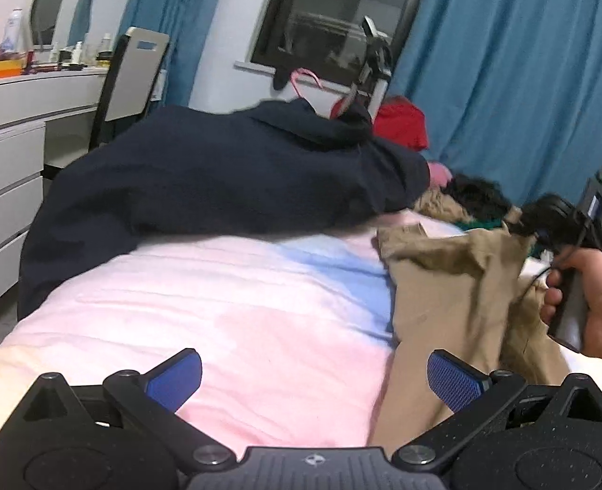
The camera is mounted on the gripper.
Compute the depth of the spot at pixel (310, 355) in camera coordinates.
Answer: 0.298 m
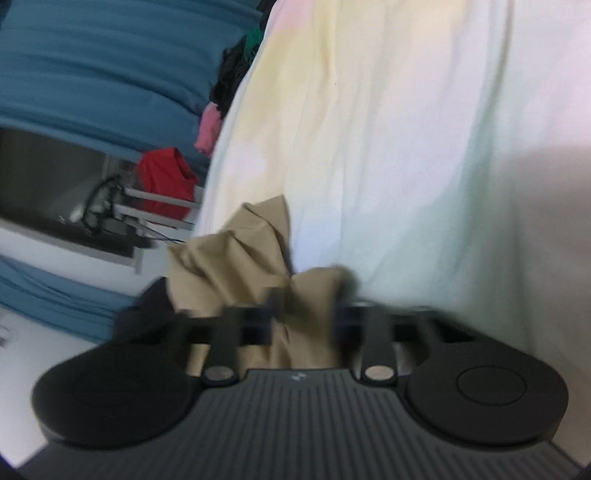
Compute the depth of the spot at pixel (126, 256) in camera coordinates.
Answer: 1.675 m
